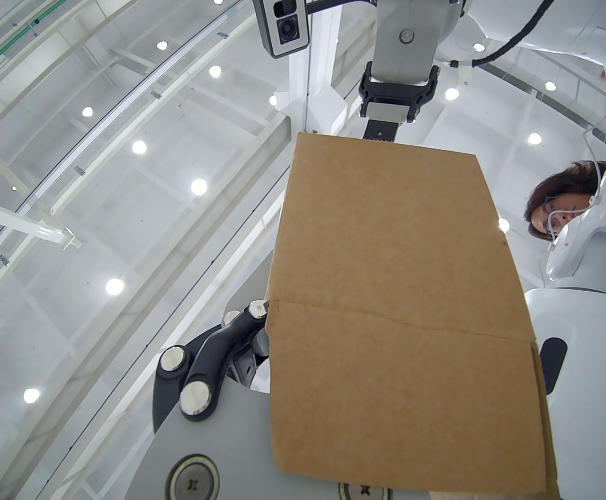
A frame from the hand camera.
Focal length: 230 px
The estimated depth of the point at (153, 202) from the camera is 3556 mm.
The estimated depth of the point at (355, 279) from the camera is 68 mm.
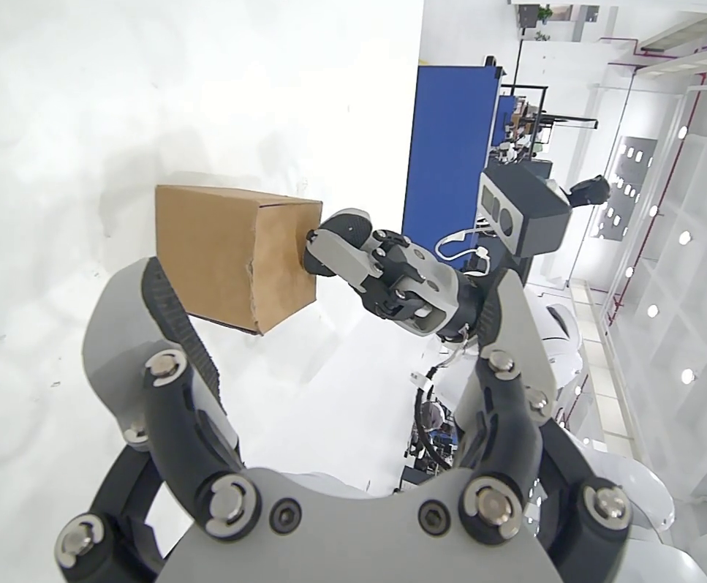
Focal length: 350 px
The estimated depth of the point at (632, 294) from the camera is 6086 mm.
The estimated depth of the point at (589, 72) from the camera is 5441 mm.
